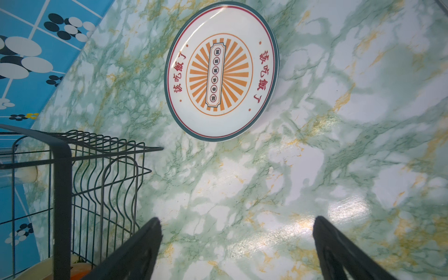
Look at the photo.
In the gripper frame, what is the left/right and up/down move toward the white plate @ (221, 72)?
1.9 centimeters to the left, then 6.3 centimeters up
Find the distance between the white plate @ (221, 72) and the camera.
22.7 centimeters
